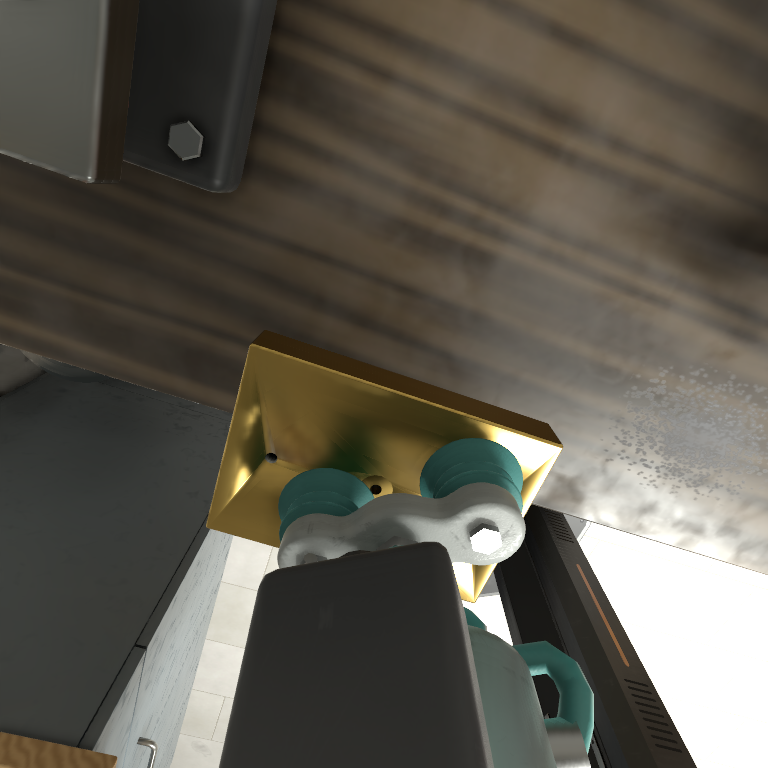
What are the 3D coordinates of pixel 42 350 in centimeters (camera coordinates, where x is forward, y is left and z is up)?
(30.6, 22.7, 2.2)

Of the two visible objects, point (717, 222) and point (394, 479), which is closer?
point (394, 479)

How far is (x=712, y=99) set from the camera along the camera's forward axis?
0.244 metres

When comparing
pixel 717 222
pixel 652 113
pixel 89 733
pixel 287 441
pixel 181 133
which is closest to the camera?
pixel 287 441

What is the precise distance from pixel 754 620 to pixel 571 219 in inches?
80.12

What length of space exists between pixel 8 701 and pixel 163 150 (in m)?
0.683

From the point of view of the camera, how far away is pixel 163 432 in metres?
1.097

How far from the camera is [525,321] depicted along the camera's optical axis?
11.54 inches

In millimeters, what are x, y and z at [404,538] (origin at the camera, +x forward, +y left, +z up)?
(125, -6, -42)

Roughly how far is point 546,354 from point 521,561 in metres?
0.841

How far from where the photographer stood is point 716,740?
1891mm

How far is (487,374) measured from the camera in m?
0.308

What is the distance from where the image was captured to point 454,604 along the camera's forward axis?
64 millimetres

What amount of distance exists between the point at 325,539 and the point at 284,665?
65 millimetres

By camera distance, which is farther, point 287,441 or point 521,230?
point 521,230

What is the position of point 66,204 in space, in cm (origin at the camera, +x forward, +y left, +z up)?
(27.0, 18.6, 10.5)

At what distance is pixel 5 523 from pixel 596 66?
0.977 metres

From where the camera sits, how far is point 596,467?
335 mm

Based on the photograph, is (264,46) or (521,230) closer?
(264,46)

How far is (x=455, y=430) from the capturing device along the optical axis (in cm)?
14.0

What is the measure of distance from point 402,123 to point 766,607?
2.099m

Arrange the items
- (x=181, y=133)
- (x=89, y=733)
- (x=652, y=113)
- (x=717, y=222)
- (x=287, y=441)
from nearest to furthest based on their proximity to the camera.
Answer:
(x=287, y=441)
(x=181, y=133)
(x=652, y=113)
(x=717, y=222)
(x=89, y=733)

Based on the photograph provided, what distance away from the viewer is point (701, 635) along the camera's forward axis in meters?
1.656
